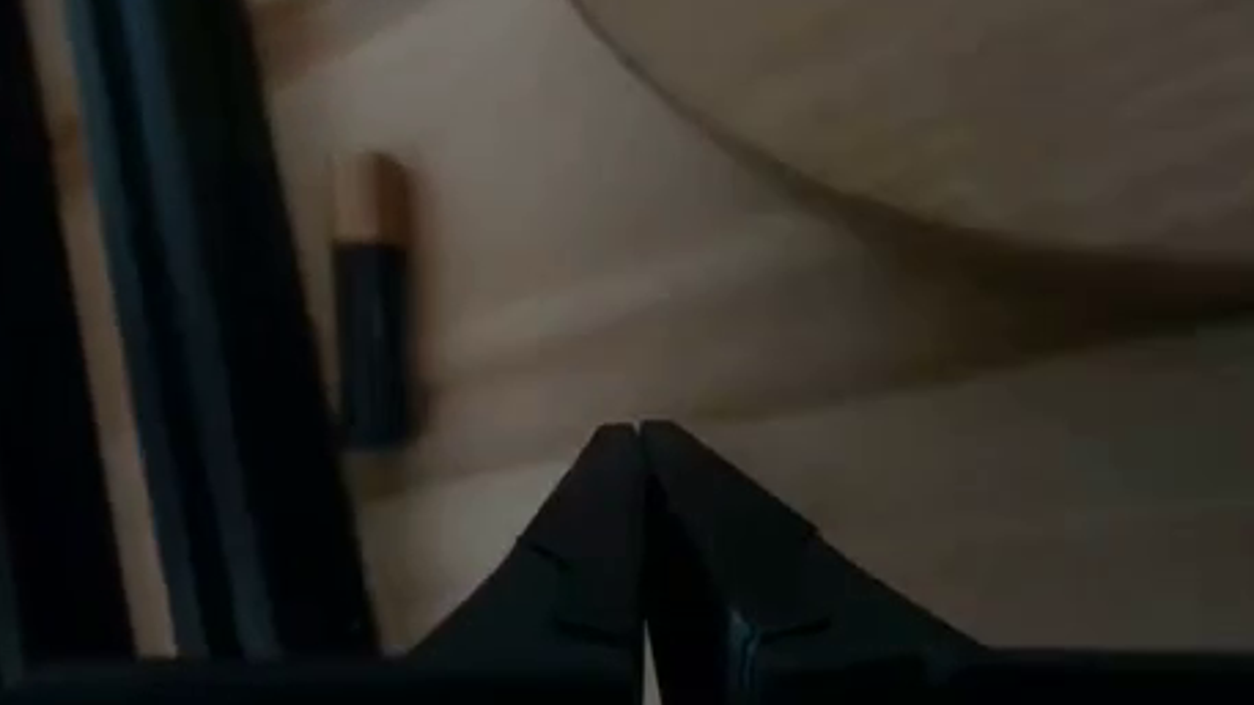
In reality, the copper-and-black battery seen at x=369, y=223 is 1 cm wide.
Along its longest axis, the copper-and-black battery seen at x=369, y=223 measures 4 cm.
In this image, the depth of the copper-and-black battery seen at x=369, y=223 is roughly 13 cm.
